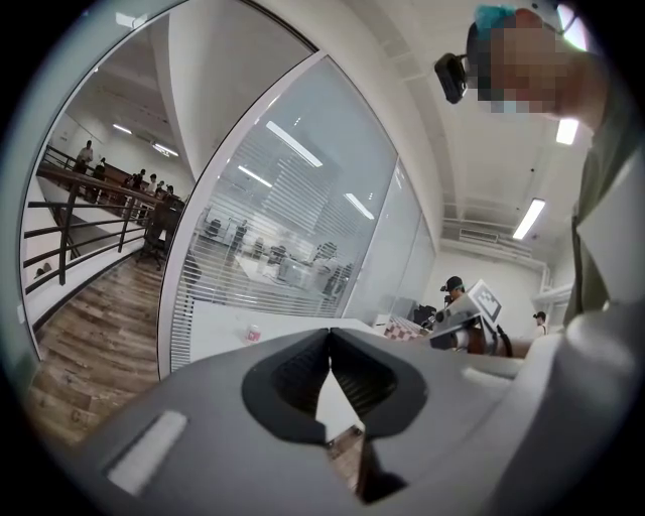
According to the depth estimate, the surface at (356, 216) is 102.7 centimetres from the camera.
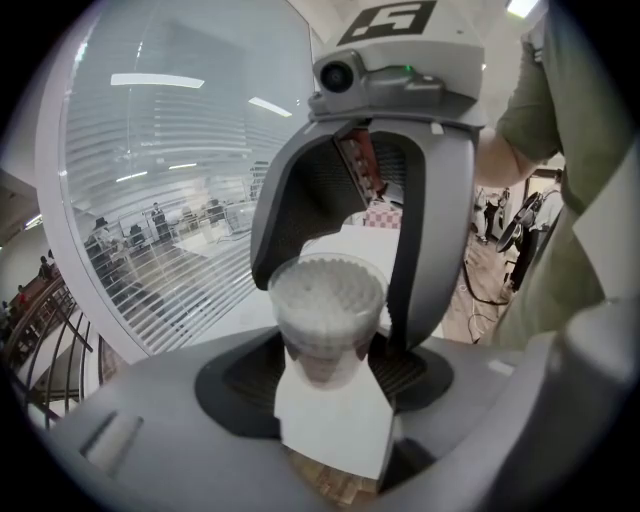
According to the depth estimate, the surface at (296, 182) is 10.2 centimetres from the camera.
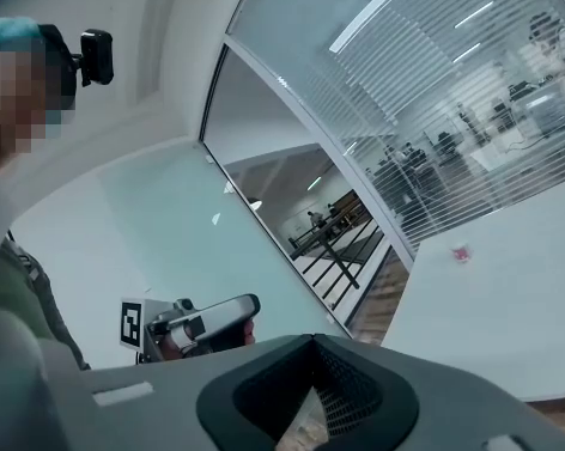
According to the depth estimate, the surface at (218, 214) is 138.8 centimetres from the camera.
